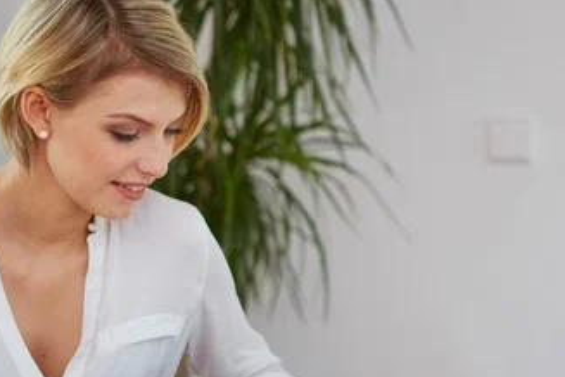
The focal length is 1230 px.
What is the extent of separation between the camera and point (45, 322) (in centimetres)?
161

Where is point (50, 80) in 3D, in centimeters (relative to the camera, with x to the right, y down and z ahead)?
(-29, -14, 157)

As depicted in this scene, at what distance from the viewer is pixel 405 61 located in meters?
3.05

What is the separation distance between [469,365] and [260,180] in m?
0.71

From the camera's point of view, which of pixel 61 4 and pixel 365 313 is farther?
pixel 365 313

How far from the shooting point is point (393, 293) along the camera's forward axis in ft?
10.1

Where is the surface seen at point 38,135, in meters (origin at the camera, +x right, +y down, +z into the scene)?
(-0.32, -0.07, 1.64)

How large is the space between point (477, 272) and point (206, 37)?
91 cm

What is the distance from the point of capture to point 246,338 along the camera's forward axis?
1.80 m

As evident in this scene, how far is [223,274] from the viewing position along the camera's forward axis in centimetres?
181

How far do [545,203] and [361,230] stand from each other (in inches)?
18.2

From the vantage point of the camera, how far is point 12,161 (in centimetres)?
171

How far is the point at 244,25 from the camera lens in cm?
265

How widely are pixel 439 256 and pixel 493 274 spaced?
5.4 inches

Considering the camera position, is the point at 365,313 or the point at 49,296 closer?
the point at 49,296

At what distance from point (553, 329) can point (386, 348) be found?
0.42 m

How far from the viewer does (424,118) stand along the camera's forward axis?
9.97 feet

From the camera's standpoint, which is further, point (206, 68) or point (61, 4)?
point (206, 68)

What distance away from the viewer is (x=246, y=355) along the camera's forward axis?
70.1 inches

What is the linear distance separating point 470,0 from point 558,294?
74 centimetres

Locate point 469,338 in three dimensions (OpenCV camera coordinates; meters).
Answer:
(0.46, 0.37, 3.04)
